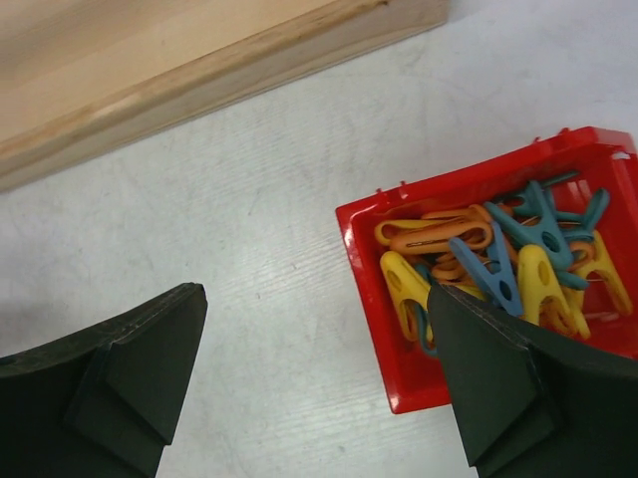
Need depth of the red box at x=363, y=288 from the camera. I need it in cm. It's roughly 22.0 cm from the lens.
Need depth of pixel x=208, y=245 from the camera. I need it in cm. It's roughly 33.1 cm from the lens.
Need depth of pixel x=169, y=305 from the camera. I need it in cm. It's roughly 11.8 cm from the lens.
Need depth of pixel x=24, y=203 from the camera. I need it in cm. It's roughly 38.6 cm from the lens.
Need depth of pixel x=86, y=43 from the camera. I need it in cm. It's roughly 37.6 cm from the lens.
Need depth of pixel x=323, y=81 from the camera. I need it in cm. It's roughly 31.8 cm from the lens.
